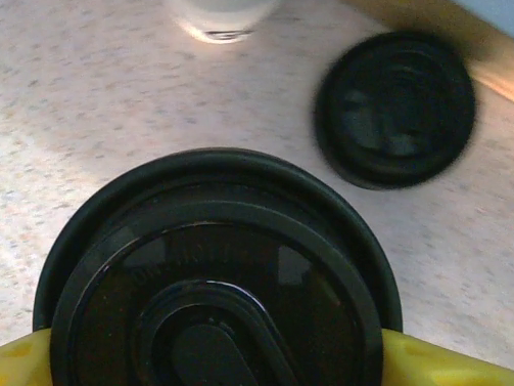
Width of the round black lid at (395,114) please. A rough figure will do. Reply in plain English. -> Edge to edge, the round black lid at (395,114) spans 85 mm.
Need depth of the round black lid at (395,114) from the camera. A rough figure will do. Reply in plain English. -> The distance from the camera to the round black lid at (395,114) comes out to 216 mm.
